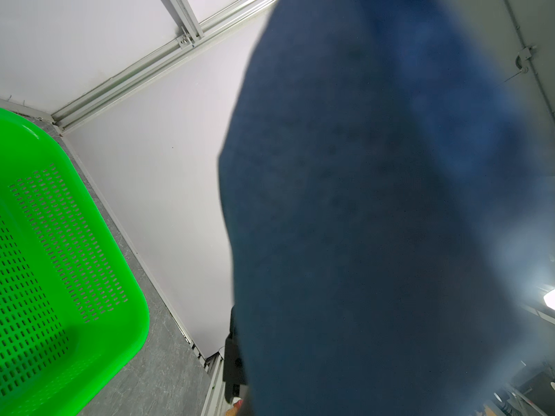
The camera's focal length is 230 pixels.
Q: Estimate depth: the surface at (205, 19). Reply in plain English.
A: The camera sees the surface at (205, 19) at a depth of 23 inches.
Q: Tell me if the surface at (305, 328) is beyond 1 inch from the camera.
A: Yes
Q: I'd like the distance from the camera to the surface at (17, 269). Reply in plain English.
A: From the look of it, the surface at (17, 269) is 14 inches from the camera.
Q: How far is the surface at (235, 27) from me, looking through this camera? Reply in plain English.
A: From the look of it, the surface at (235, 27) is 24 inches from the camera.
